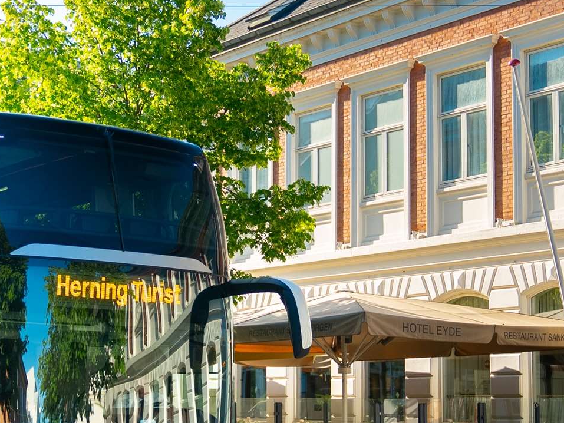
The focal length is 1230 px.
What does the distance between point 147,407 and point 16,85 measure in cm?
917

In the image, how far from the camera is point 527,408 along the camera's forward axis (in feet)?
62.9

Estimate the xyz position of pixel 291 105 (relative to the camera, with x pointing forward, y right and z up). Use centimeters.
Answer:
(1895, 14, 163)

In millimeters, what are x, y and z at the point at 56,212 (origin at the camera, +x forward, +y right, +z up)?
(9888, -1818, -7)

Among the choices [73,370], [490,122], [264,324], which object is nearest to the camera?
[73,370]

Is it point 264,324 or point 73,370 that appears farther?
point 264,324

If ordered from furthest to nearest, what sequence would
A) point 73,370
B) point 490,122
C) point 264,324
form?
point 490,122 → point 264,324 → point 73,370

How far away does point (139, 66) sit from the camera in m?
16.9

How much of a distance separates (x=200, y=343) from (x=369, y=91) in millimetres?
13397

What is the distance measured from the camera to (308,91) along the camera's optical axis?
24.3 metres

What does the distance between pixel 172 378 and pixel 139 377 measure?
35cm

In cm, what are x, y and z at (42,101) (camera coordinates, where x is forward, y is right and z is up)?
(1708, -334, 154)

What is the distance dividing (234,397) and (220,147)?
279 inches

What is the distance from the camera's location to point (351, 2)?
2285 cm

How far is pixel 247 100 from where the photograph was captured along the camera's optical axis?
17192 mm

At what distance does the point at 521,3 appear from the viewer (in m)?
20.0

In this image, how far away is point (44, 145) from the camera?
33.2 ft

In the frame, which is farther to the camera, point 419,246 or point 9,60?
point 419,246

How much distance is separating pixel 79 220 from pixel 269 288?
1.77 meters

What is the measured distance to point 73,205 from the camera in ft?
32.8

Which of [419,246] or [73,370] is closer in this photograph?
[73,370]

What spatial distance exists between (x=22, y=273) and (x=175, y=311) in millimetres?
1376

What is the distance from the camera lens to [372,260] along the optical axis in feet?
73.9
